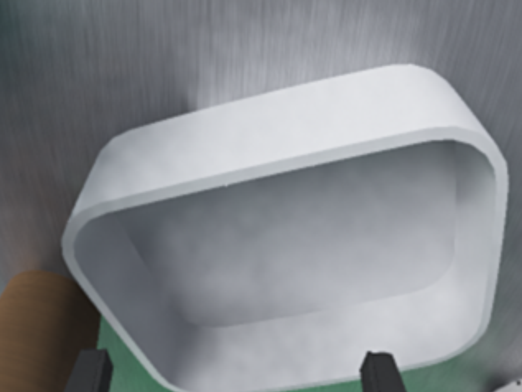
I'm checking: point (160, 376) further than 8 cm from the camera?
Yes
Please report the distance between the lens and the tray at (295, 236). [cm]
The tray at (295, 236) sits about 17.1 cm away.
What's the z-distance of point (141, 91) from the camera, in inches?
5.4 in from the camera.
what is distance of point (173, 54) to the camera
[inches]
Depth: 5.2 in.
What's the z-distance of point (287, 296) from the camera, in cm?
I'd say 19.1 cm.
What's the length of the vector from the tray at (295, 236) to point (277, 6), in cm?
roughly 8.3 cm
